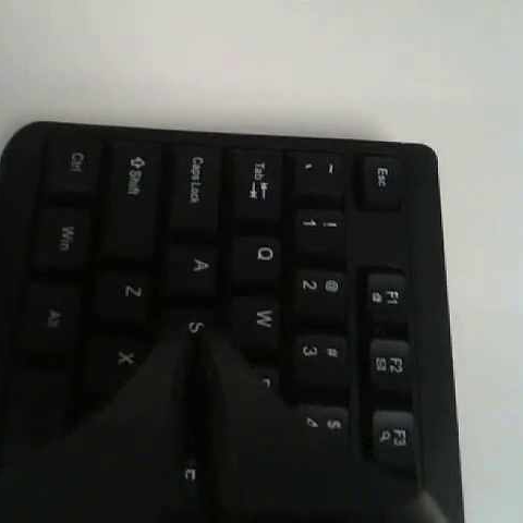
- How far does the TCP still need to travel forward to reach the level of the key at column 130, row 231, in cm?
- The key at column 130, row 231: 4.9 cm.
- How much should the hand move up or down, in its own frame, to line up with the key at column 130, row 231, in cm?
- You need 2.0 cm up.
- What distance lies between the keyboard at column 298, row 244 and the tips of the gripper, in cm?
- Estimated at 5.9 cm.
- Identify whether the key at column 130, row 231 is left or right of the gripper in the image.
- Looks like left.
